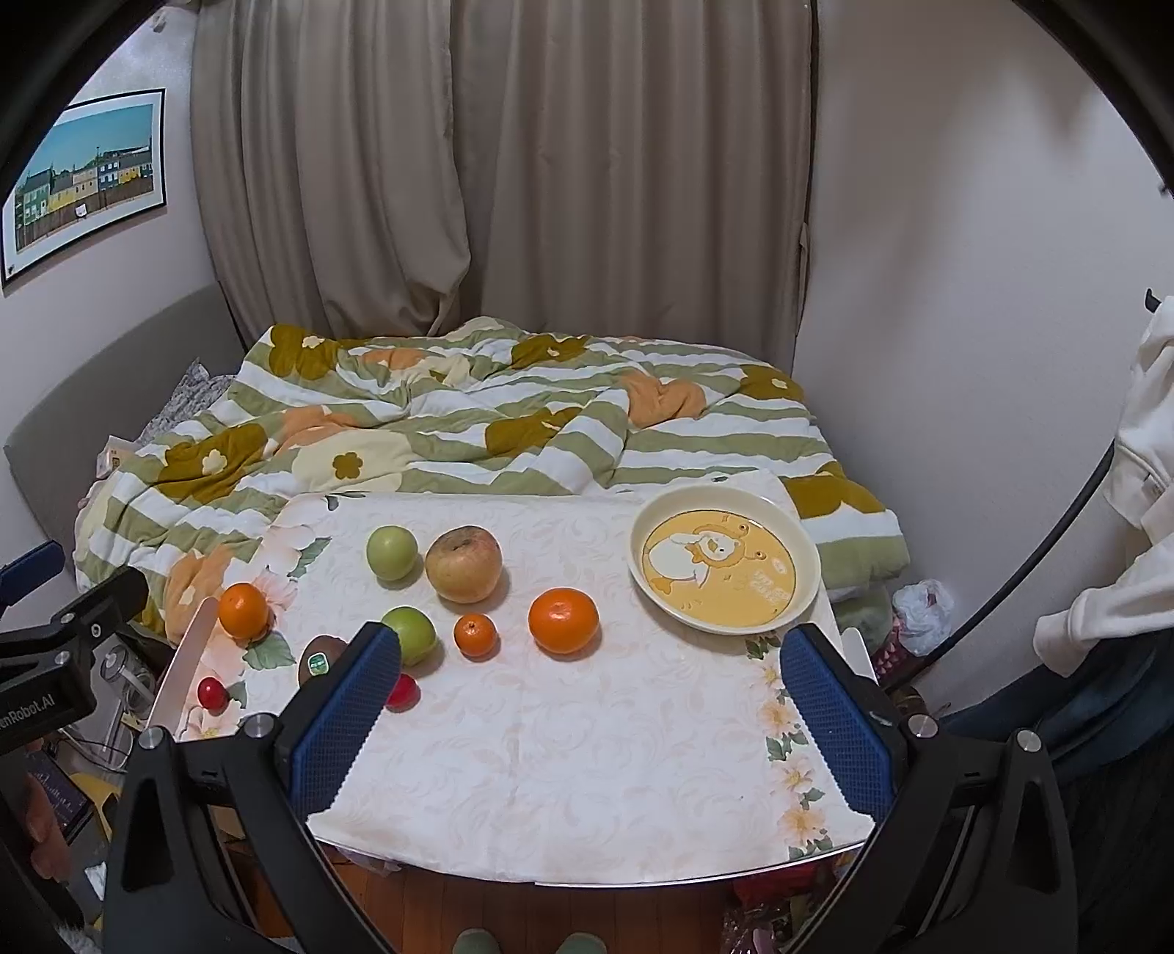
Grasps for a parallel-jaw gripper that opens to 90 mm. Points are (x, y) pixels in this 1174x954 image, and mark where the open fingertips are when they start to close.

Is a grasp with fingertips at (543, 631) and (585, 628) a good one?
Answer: No

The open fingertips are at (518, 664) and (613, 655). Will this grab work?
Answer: No

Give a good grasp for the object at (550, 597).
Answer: [[519, 631], [609, 627]]

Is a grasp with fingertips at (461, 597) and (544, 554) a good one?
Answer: No

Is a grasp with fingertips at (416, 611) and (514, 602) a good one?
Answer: No

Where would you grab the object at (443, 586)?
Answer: [[419, 580], [511, 556]]

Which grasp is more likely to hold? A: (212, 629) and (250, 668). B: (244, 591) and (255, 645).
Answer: B

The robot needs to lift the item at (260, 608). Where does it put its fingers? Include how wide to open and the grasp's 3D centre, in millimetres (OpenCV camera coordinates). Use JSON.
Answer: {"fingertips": [[222, 641], [272, 594]], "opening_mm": 80, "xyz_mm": [-351, 120, 356]}

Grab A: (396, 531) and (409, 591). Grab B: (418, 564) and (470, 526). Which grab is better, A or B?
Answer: A

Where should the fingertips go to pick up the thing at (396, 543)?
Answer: [[362, 575], [429, 547]]

